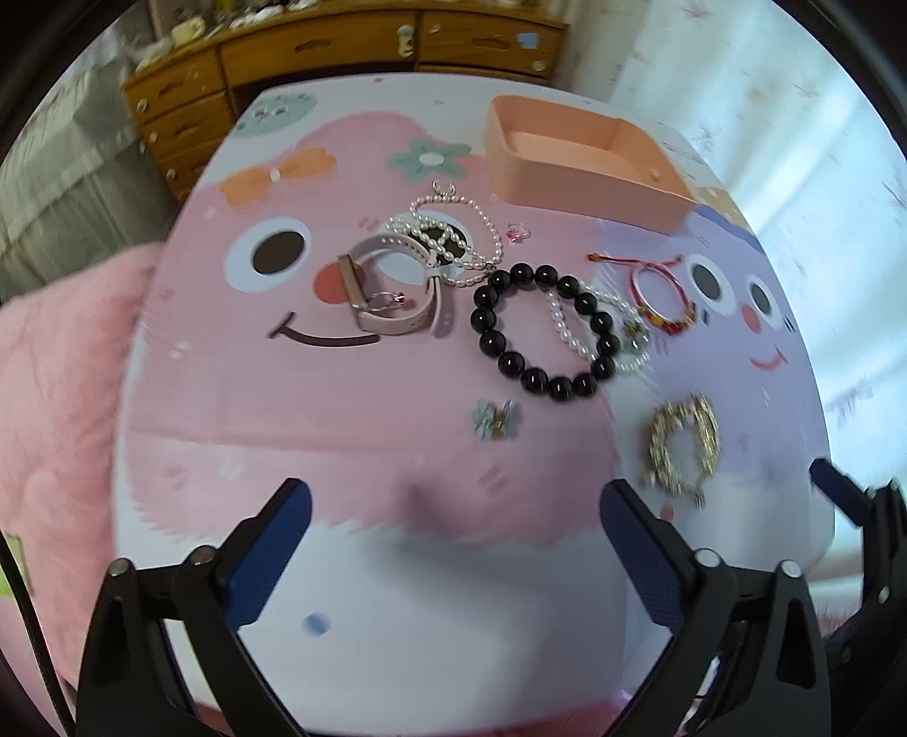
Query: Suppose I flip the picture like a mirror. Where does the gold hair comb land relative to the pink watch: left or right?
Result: Left.
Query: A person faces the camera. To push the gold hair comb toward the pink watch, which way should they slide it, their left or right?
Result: Right.
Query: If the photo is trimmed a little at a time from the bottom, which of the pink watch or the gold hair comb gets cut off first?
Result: The gold hair comb.
